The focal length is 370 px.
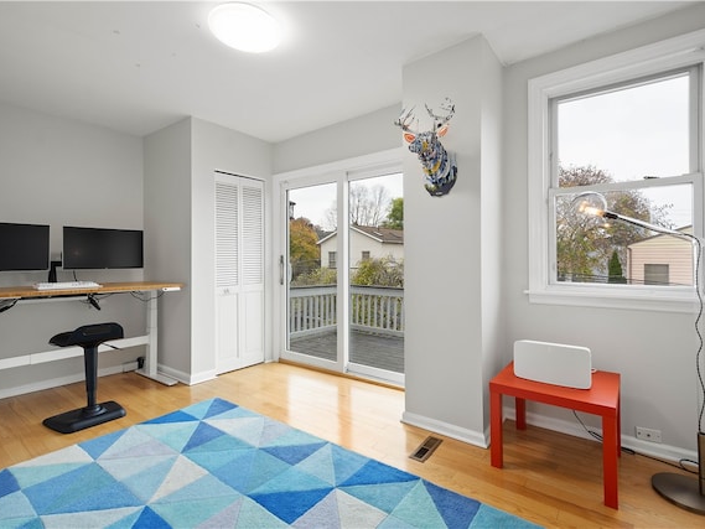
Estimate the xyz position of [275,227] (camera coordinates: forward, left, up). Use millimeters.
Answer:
(4425, 914, 444)

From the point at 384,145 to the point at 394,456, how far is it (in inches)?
102

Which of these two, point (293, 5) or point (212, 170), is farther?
point (212, 170)

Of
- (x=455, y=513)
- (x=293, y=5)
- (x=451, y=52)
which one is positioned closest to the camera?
(x=455, y=513)

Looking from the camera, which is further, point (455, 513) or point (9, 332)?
point (9, 332)

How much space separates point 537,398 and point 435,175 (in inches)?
57.5

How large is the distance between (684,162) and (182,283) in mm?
4015

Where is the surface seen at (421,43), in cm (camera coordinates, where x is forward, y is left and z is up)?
(243, -46, 145)

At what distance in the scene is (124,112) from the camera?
349 cm

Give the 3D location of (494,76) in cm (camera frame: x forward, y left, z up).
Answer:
(255, -99, 131)

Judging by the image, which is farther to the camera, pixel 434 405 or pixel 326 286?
pixel 326 286

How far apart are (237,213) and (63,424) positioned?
2.37 meters

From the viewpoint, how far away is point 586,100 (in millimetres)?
2508

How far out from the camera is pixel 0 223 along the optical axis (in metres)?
2.98

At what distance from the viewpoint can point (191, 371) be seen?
358 centimetres

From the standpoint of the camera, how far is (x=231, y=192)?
159 inches

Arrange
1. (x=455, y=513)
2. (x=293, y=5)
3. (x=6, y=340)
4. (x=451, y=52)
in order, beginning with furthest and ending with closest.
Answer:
(x=6, y=340), (x=451, y=52), (x=293, y=5), (x=455, y=513)

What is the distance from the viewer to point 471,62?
2.36 meters

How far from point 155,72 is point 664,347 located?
3912mm

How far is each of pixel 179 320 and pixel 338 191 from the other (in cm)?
207

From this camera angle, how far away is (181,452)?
2.31 m

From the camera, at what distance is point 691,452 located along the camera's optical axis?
2085 mm

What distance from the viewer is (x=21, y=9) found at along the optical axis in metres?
2.11
